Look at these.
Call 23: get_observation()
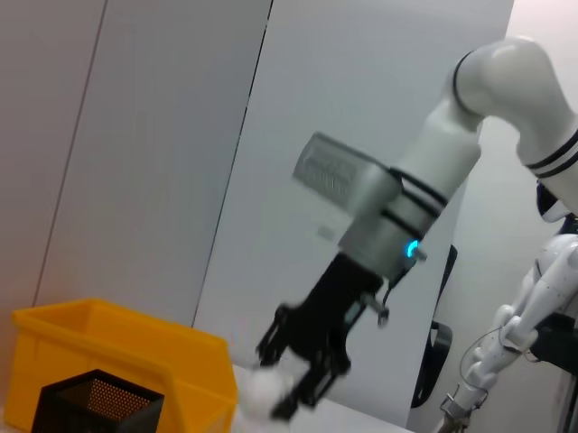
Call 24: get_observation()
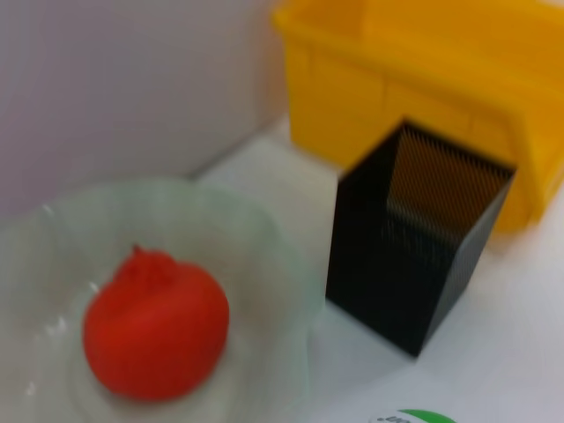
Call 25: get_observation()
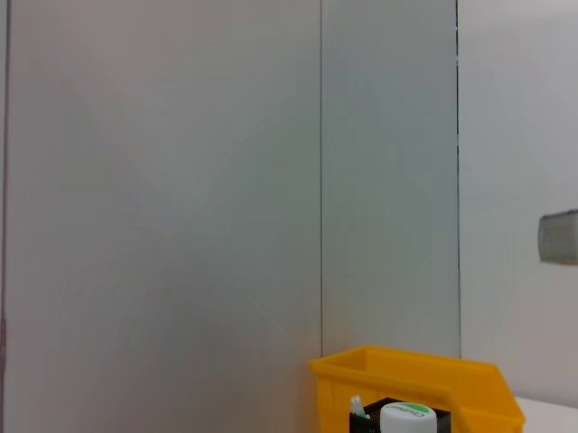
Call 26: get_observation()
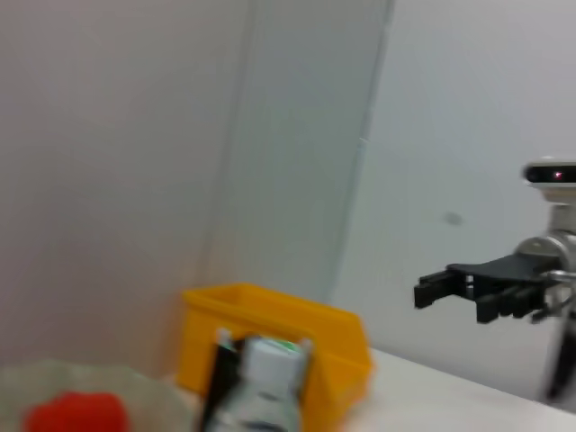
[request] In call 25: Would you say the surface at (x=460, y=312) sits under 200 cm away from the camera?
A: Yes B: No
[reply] A: Yes
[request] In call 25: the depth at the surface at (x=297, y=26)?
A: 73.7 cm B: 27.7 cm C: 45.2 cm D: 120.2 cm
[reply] A: 73.7 cm
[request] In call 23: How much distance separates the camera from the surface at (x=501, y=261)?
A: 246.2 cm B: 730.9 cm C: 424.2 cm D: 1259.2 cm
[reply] A: 246.2 cm
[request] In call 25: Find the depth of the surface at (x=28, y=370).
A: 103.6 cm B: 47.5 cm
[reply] B: 47.5 cm
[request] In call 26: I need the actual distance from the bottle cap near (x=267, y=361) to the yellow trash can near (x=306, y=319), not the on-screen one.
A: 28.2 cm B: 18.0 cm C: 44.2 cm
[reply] C: 44.2 cm
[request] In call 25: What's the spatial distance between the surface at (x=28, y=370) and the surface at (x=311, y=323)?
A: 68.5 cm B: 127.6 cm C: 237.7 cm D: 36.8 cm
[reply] D: 36.8 cm
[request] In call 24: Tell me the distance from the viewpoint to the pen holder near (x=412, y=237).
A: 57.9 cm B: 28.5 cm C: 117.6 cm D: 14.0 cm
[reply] B: 28.5 cm
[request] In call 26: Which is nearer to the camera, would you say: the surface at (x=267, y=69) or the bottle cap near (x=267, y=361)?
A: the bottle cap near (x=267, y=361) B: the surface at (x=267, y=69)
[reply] A: the bottle cap near (x=267, y=361)
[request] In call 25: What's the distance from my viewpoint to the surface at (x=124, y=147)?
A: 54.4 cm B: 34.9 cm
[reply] A: 54.4 cm
